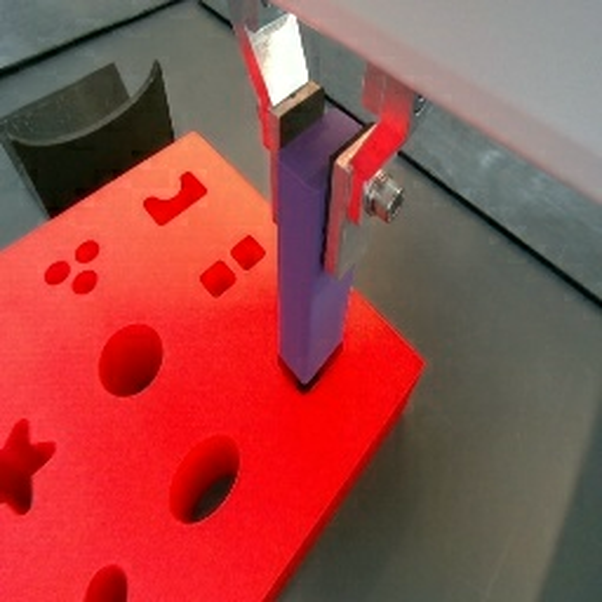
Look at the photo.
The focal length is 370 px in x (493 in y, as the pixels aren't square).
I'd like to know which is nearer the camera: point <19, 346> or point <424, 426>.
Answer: point <19, 346>
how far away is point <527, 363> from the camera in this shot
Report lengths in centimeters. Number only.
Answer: 27.0
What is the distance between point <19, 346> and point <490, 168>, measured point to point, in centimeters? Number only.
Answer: 37.2
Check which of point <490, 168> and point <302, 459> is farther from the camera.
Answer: point <490, 168>
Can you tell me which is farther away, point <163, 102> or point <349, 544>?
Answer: point <163, 102>
